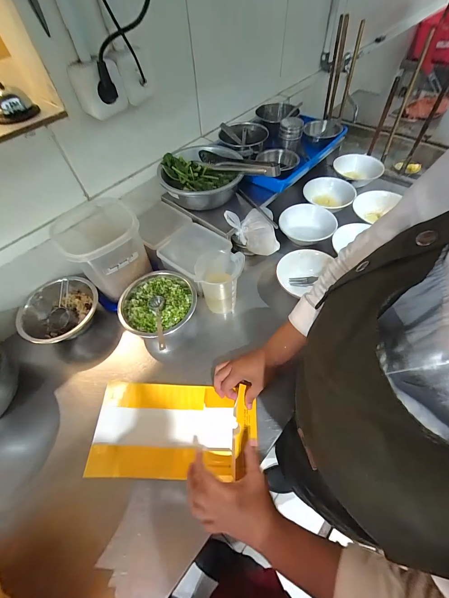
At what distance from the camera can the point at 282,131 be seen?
0.694 metres

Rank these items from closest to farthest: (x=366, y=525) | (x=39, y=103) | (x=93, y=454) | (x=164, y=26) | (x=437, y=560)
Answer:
1. (x=437, y=560)
2. (x=366, y=525)
3. (x=93, y=454)
4. (x=164, y=26)
5. (x=39, y=103)

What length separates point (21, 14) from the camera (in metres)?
0.407

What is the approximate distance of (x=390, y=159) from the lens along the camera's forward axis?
1.065 metres

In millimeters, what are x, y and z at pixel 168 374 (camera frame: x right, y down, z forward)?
(-120, 161, 539)

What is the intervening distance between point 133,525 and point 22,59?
2.872 ft

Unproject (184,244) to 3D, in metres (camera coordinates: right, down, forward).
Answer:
(-0.101, -0.140, 0.642)

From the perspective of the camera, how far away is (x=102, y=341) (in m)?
0.646

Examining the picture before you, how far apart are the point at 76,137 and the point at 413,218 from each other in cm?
65.4

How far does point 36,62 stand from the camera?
46.9 centimetres

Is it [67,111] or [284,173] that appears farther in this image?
[284,173]

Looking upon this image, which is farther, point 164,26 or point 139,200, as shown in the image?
point 139,200

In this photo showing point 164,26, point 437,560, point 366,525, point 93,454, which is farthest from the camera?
point 164,26

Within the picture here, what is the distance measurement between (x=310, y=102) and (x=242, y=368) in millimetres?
1131

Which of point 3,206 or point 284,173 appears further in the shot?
point 284,173

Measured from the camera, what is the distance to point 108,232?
2.105 feet

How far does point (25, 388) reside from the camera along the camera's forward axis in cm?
56.9

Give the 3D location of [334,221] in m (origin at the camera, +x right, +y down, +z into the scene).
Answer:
(0.312, -0.221, 0.715)

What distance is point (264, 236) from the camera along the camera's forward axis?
643 mm

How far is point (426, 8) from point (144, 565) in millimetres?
2491

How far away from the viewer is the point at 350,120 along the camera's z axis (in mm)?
1073

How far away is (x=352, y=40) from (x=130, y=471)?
4.440ft

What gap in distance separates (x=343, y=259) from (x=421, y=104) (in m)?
1.172
